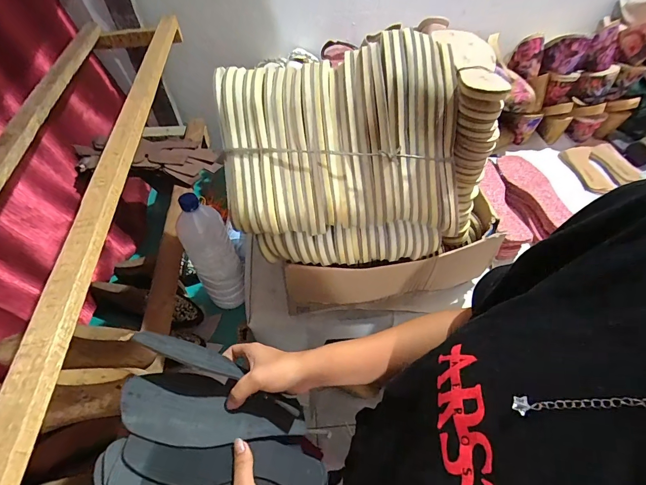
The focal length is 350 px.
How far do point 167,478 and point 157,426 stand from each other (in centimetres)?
5.0

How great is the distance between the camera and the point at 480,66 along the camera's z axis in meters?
0.442

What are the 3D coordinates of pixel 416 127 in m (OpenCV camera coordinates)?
(0.113, -0.139, 0.422)

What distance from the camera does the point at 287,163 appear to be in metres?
0.434

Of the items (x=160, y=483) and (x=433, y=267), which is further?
(x=433, y=267)

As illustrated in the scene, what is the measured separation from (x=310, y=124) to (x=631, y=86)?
2.602ft

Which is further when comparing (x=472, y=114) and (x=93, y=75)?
(x=93, y=75)

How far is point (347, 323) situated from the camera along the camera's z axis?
626mm

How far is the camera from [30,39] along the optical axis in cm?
66.0

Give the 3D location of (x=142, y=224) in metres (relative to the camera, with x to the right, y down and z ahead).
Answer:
(-0.500, -0.050, 0.965)

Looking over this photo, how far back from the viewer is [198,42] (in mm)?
847

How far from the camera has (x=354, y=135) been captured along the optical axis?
17.55 inches

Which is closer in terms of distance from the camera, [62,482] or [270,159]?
[270,159]

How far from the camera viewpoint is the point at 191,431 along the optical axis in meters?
0.361

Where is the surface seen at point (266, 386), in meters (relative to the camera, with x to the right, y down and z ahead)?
(-0.063, 0.161, 0.390)

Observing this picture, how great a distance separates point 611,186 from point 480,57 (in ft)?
1.859

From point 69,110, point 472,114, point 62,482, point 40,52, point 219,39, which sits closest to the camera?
point 472,114

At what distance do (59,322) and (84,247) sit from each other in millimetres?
84

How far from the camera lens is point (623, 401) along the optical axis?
152mm

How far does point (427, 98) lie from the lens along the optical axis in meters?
0.419

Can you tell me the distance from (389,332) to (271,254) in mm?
182

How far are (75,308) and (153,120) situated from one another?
0.808 metres

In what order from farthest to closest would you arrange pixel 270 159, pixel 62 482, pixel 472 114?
1. pixel 62 482
2. pixel 270 159
3. pixel 472 114
